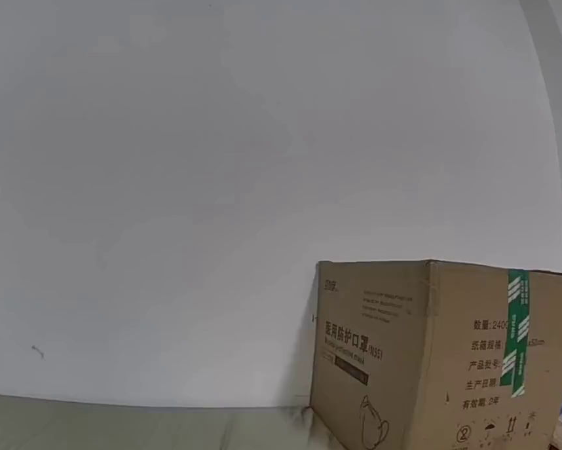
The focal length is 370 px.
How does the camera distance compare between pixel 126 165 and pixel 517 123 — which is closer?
pixel 126 165

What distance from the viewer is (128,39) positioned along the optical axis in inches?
45.47

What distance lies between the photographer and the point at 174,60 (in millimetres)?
1183

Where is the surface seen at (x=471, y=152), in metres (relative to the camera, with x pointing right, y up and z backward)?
(0.778, 0.315, -1.406)

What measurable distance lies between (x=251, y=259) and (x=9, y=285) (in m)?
0.802

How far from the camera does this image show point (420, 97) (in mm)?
1378

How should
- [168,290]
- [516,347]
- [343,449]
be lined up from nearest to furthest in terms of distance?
[516,347] < [343,449] < [168,290]

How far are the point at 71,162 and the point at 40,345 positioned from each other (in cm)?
60.8

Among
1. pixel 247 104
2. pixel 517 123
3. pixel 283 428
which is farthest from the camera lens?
pixel 517 123

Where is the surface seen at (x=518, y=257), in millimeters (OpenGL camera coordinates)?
(1031, -94, -1418)

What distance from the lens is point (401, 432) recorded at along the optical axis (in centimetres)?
65.2

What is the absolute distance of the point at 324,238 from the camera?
1235mm

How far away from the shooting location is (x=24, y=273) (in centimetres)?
97.9

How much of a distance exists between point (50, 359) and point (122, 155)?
705mm

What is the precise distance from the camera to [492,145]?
1.438 metres

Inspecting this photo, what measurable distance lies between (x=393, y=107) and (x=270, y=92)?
0.467m

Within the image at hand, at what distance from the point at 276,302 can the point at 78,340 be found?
651mm

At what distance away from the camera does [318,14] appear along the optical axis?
132.7cm

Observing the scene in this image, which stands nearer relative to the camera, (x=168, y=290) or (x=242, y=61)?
(x=168, y=290)

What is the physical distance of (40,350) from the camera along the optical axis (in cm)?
96.2

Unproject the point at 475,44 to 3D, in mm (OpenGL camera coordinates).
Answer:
(918, 855, -1490)

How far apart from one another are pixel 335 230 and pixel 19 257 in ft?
3.432

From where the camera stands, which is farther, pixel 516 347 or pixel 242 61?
pixel 242 61
